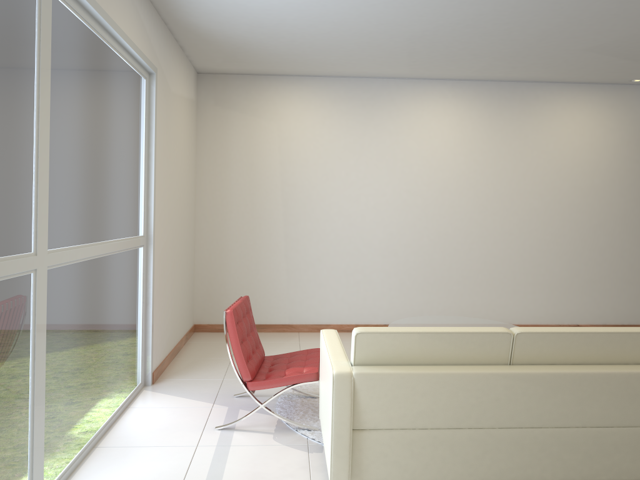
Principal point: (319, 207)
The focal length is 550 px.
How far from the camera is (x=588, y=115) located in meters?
7.10

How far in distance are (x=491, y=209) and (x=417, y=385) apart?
479 cm

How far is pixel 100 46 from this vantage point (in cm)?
352

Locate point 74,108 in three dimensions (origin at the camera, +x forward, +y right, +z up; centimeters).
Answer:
(311, -138, 56)

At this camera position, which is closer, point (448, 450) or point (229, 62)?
point (448, 450)

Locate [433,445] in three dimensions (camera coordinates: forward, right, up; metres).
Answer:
(2.68, 0.55, -1.15)

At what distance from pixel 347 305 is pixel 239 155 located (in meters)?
2.29

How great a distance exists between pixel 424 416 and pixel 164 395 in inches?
101

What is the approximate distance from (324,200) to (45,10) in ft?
14.8

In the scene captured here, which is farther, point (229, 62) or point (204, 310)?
point (204, 310)

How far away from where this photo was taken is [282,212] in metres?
6.87

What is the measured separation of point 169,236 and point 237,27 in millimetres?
2079

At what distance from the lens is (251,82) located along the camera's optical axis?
22.5 feet

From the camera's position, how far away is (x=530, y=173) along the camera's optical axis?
23.1ft

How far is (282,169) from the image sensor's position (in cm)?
687

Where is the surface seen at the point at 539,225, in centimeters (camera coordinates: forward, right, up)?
(705, 280, -23)

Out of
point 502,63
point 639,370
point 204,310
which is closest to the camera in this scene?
point 639,370

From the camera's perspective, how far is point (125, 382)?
416cm

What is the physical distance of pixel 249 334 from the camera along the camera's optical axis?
4077 mm

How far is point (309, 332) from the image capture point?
6.86 m

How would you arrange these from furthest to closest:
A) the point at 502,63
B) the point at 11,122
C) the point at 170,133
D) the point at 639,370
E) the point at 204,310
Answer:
the point at 204,310, the point at 502,63, the point at 170,133, the point at 639,370, the point at 11,122

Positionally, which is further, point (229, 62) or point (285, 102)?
point (285, 102)

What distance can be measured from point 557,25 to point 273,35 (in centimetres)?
262
